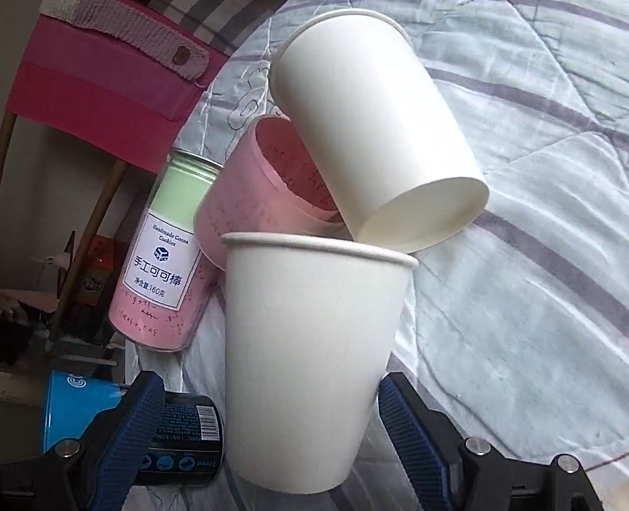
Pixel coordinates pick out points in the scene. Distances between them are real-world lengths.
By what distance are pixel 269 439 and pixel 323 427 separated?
0.063 ft

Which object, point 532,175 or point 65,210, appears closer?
point 532,175

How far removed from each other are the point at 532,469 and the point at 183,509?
24.0 cm

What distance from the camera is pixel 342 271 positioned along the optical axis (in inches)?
3.89

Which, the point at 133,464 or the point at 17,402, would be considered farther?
the point at 17,402

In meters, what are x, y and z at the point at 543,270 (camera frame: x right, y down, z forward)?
(0.080, 0.003, 0.103)

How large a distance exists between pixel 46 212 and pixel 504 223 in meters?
1.851

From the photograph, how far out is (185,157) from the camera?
0.665 feet

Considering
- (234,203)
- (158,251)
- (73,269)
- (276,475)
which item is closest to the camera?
(276,475)

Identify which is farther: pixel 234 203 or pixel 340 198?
pixel 234 203

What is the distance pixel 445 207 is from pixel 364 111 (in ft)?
0.133

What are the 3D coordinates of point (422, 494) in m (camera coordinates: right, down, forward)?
(0.030, 0.060, 0.073)

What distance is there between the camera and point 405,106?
0.339 ft

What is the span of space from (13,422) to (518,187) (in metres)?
3.593

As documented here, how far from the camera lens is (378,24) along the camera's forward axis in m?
0.119

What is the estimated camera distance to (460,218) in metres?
0.122

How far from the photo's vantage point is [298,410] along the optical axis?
0.105 m

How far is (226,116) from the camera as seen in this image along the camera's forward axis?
30.7 centimetres

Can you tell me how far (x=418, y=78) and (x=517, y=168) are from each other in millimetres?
51

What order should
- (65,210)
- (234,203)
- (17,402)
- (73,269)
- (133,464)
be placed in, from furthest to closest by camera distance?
1. (17,402)
2. (65,210)
3. (73,269)
4. (234,203)
5. (133,464)

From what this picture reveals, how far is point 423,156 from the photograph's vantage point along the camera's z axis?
97mm

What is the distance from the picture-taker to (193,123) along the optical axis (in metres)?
0.367

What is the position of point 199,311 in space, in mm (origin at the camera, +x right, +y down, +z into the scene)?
(-79, 38, 231)
